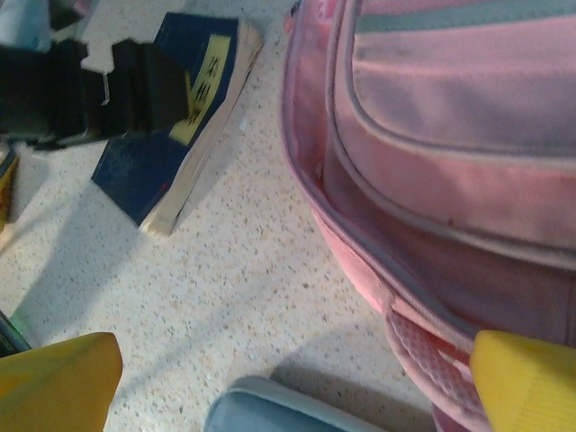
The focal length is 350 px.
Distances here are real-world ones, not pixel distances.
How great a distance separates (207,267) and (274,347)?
82 millimetres

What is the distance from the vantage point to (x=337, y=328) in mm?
215

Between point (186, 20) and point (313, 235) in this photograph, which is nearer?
point (313, 235)

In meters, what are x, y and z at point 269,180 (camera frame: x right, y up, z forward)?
(-0.015, 0.029, 0.260)

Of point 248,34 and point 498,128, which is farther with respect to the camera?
point 248,34

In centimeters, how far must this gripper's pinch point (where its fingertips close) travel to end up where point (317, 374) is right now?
13.8

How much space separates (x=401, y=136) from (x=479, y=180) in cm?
3.6

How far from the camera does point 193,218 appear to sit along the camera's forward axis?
11.41 inches

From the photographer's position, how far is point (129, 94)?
8.94 inches

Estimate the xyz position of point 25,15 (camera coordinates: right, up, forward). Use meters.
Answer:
(-0.175, 0.135, 0.232)

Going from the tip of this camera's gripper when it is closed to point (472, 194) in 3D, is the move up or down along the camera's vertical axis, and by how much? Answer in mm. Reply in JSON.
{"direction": "up", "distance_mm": 44}

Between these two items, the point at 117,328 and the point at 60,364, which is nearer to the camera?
the point at 60,364

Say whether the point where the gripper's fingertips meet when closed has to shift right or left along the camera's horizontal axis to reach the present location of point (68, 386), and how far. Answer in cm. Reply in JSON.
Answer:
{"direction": "left", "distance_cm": 4.8}

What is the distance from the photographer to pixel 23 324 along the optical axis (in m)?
0.38

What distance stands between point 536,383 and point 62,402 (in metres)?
0.10

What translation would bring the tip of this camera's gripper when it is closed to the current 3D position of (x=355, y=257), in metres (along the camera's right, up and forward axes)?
(0.029, 0.017, 0.070)

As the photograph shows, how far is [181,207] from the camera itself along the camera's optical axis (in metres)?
0.30

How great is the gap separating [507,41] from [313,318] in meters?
0.17

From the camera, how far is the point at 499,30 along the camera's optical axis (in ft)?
0.43

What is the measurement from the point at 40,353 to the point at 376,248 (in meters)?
0.12

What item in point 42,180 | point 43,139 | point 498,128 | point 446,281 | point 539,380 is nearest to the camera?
point 539,380

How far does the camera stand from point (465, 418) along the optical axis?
127mm

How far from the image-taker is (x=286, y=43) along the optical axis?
10.87 inches

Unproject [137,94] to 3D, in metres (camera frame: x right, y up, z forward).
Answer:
(-0.102, 0.084, 0.235)

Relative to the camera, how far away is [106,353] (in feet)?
0.29

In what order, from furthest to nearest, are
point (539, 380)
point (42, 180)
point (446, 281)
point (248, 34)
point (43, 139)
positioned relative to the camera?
point (42, 180) → point (248, 34) → point (43, 139) → point (446, 281) → point (539, 380)

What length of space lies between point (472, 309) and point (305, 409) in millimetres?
110
